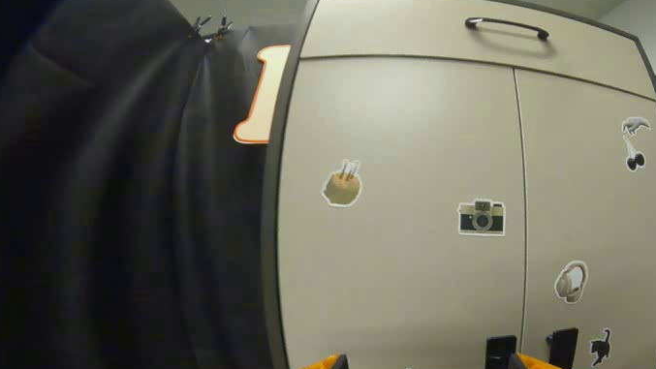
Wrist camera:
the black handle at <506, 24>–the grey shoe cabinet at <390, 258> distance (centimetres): 37.2
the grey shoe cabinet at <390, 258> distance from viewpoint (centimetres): 27.1
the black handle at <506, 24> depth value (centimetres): 31.8
